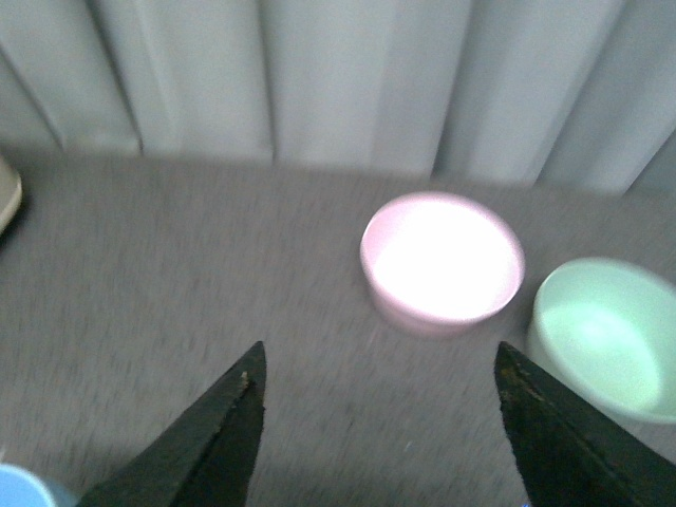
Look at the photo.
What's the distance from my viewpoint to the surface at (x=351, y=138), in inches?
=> 16.5
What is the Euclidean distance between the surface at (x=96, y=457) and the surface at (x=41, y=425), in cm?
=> 4.6
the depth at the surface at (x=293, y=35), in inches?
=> 13.7
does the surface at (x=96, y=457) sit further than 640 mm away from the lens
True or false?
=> false
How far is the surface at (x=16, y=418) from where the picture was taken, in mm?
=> 272
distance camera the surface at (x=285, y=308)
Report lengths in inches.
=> 13.0
